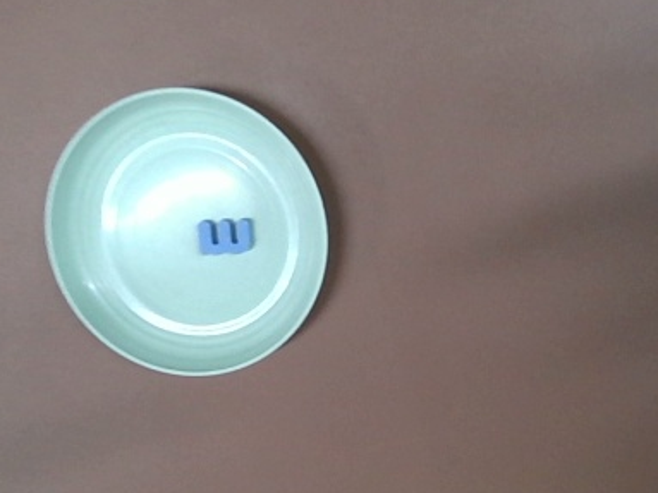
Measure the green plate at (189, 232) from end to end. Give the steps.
Real size ~ 20.0 cm
Edges: (187, 88), (187, 373)
Size in pixels = 373 - 88 = 285 px
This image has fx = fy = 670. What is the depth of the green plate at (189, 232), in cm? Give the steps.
Distance from the camera = focal length * real size / size in pixels = 670 * 20.0 / 285 = 47.0 cm
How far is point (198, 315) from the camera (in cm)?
49.0
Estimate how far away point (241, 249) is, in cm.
46.9
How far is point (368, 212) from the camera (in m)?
0.460
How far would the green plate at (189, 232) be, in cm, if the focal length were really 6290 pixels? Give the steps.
Distance from the camera = focal length * real size / size in pixels = 6290 * 20.0 / 285 = 441.4 cm
